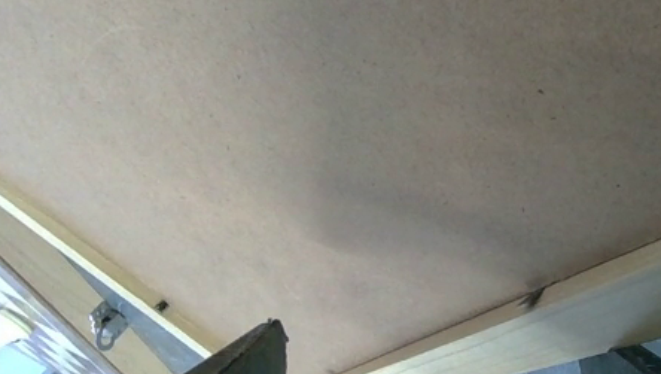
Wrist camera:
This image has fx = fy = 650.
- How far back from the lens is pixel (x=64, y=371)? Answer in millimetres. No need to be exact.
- 527 millimetres
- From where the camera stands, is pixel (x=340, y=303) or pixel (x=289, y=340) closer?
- pixel (x=340, y=303)
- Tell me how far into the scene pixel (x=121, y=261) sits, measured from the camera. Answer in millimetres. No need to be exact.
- 287 millimetres
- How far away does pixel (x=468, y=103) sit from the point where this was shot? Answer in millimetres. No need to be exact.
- 111 millimetres
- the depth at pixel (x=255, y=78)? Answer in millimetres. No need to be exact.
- 143 millimetres
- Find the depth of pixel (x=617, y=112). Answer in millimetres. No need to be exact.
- 93 millimetres
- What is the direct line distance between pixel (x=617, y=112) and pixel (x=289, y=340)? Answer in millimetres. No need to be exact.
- 179 millimetres
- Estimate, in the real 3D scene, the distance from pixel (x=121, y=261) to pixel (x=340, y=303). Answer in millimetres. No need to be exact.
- 125 millimetres
